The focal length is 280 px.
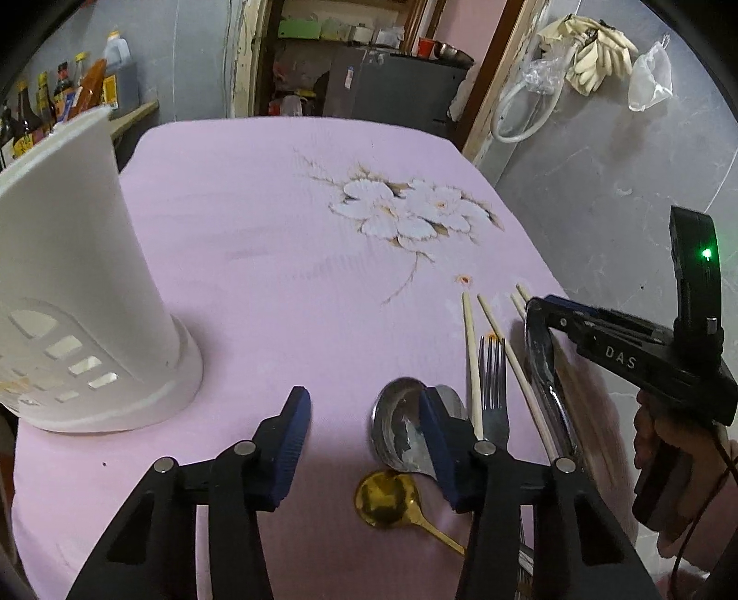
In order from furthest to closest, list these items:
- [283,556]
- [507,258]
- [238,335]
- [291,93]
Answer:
1. [291,93]
2. [507,258]
3. [238,335]
4. [283,556]

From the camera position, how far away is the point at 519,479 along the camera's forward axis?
0.200 ft

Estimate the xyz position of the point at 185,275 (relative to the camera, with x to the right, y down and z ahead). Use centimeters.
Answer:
(-11.7, -3.0, 15.7)

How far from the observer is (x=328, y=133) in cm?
31.2

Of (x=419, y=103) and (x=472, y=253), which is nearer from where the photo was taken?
(x=472, y=253)

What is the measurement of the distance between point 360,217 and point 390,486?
0.197 meters

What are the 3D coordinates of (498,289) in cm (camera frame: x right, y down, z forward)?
(10.7, -2.6, 20.8)

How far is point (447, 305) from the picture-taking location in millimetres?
186

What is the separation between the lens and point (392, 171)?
11.37 inches

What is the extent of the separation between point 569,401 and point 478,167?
34.83 inches

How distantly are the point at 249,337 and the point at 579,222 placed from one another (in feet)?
2.583

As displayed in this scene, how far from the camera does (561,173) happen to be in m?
0.566

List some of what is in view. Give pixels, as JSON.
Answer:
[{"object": "steel spoon", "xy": [399, 425]}]

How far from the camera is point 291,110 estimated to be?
121.2cm

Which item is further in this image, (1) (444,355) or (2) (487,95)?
(2) (487,95)

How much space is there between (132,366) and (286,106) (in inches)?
66.05

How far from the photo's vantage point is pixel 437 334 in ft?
0.561

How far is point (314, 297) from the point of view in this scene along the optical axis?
0.168 metres
